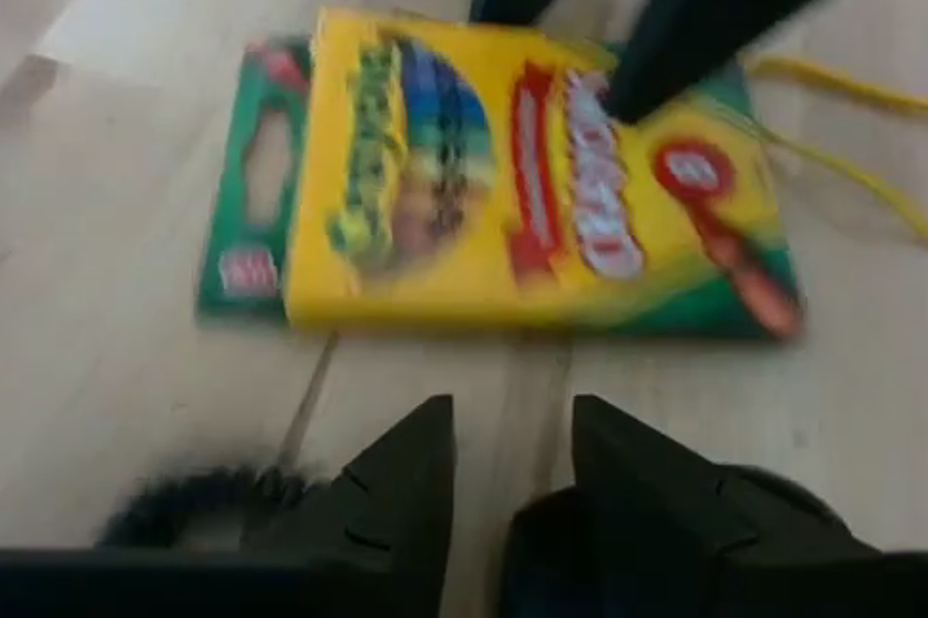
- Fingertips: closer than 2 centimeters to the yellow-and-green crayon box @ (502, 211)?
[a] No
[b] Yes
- a
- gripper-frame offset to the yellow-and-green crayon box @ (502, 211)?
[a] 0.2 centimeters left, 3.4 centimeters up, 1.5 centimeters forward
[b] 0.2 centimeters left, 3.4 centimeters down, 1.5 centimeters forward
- a
